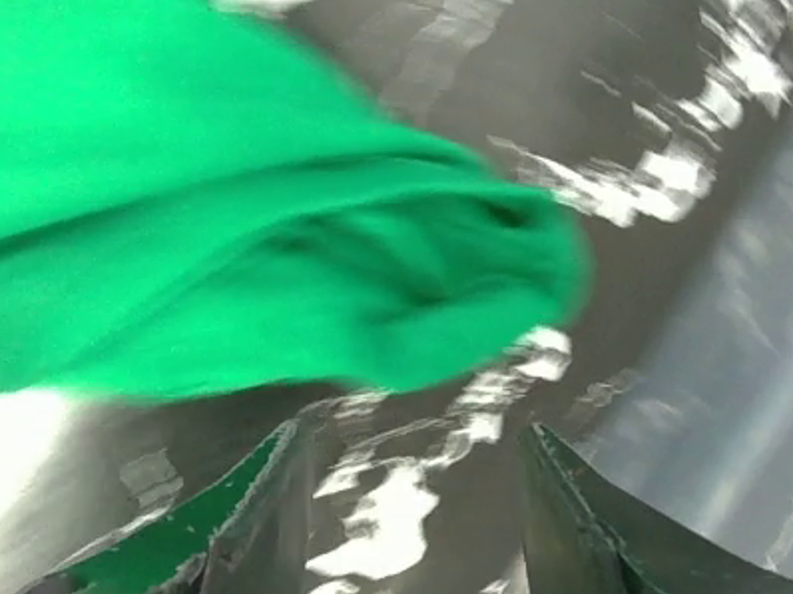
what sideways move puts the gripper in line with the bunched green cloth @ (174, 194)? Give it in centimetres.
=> About 5.7 cm to the left.
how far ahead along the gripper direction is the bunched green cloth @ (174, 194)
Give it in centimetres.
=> Approx. 6.4 cm.
